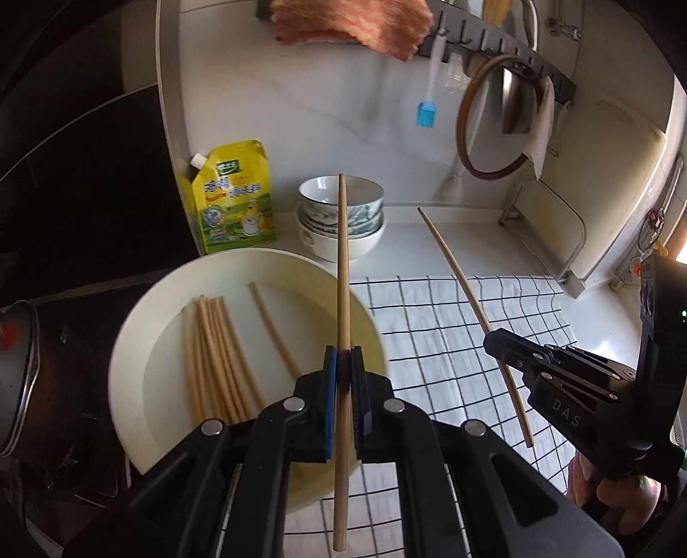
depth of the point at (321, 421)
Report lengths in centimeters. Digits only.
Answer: 7.6
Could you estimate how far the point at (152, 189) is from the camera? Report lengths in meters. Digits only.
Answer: 0.260
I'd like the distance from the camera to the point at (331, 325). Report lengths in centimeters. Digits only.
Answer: 31.6
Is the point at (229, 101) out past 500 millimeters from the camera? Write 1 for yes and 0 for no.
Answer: 0
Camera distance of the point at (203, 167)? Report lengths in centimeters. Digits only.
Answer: 32.6
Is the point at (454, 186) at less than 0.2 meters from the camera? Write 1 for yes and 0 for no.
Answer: 0
